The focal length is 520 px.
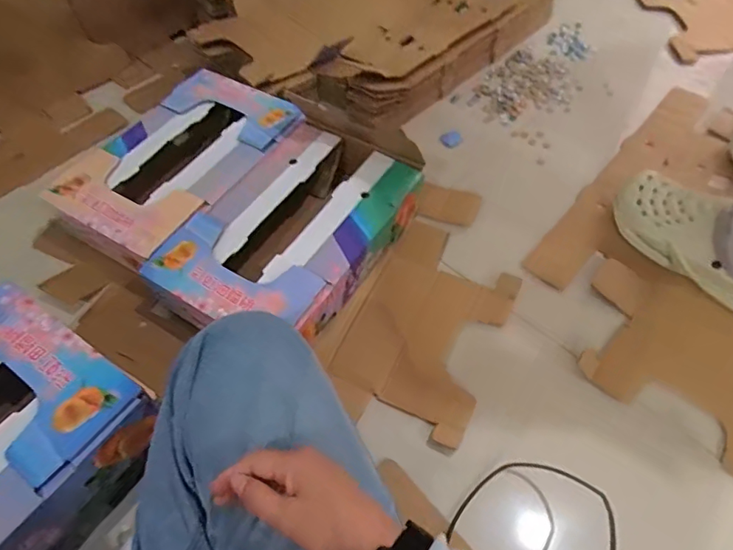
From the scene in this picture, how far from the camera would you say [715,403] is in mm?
710

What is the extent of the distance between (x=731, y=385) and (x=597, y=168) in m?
0.449

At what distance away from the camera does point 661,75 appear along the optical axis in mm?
1133

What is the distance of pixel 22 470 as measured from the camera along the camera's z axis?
49.3 centimetres

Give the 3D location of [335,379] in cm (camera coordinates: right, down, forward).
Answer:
(-4.5, 15.1, 73.3)

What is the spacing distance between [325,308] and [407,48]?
628 mm

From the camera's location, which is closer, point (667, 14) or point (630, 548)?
point (630, 548)

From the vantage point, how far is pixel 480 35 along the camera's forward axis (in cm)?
112.9

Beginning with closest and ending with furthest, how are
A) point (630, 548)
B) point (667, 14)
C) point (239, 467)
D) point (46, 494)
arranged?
point (239, 467), point (46, 494), point (630, 548), point (667, 14)

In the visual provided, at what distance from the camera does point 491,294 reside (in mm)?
827

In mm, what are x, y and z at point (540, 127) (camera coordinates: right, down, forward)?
(350, -295, 1054)

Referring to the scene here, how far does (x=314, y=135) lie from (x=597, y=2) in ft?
2.893

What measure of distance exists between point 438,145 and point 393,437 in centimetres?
58.0

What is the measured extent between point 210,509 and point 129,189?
630 mm

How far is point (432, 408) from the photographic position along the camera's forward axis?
71.6 cm

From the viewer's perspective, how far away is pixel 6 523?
0.468 meters

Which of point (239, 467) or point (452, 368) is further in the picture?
point (452, 368)

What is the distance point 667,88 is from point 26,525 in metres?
1.299

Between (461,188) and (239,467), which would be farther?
(461,188)

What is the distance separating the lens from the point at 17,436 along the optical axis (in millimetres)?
507

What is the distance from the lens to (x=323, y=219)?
797mm

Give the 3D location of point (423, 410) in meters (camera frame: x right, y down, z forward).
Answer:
(0.080, 0.191, 0.718)

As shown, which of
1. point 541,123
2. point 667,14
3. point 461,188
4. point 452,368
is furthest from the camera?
point 667,14
